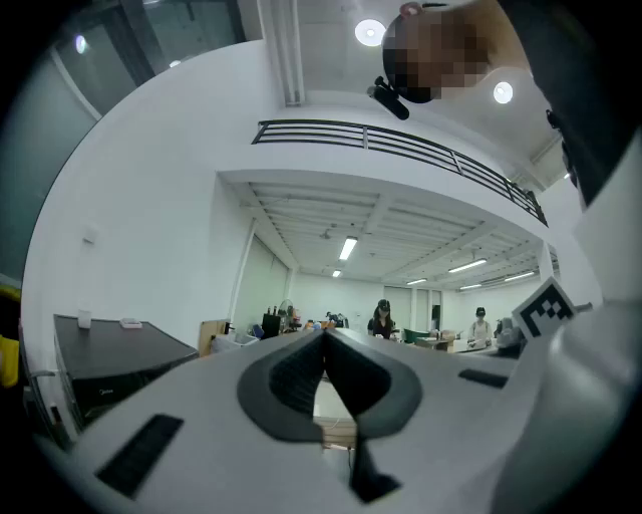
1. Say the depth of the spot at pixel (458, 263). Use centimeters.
355.9 centimeters
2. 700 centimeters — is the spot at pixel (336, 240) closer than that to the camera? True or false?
true
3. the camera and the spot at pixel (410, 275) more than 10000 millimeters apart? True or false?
false
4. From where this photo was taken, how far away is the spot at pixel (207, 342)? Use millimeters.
1442 millimeters
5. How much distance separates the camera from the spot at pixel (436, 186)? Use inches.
50.7 inches
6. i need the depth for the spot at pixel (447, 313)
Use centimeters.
629.6 centimeters
